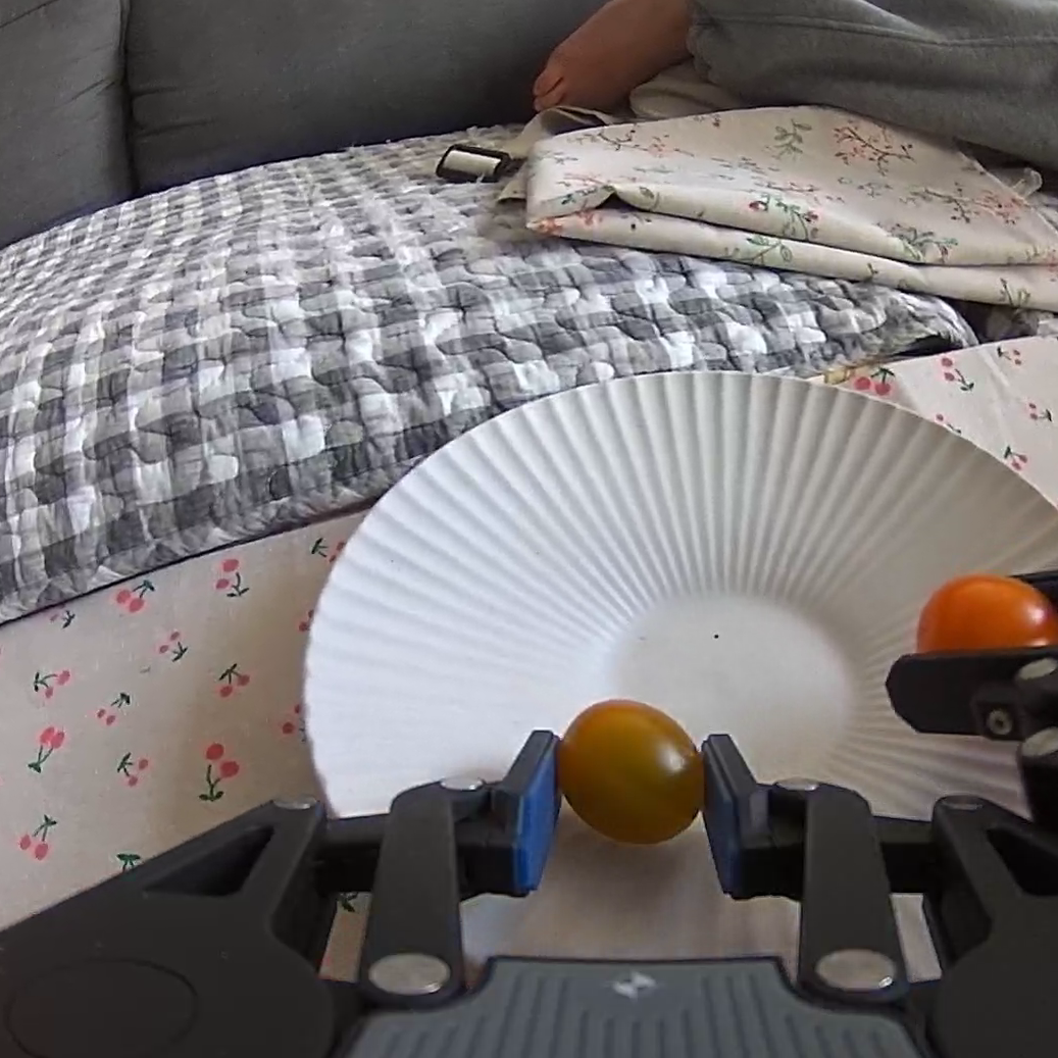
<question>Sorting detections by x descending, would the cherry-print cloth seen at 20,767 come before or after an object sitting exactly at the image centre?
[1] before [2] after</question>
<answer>2</answer>
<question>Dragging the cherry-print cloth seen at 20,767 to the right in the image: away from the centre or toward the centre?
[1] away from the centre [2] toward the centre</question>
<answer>2</answer>
